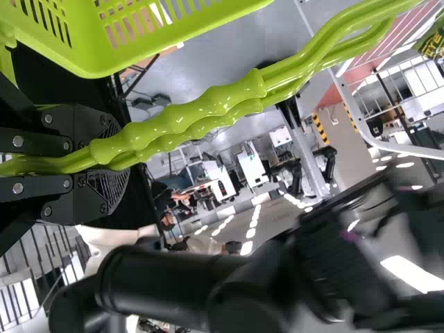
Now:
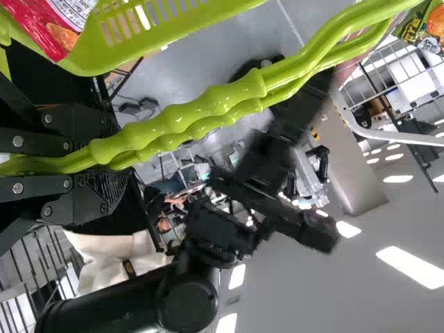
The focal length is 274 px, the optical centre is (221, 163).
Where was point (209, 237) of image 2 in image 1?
moved
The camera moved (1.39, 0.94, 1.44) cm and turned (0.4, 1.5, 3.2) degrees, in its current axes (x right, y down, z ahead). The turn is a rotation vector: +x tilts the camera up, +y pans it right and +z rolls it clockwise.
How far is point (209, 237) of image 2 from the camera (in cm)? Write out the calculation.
Same point in image 1: it moved, so can't triangulate
Depth by eye ≈ 32.4 cm
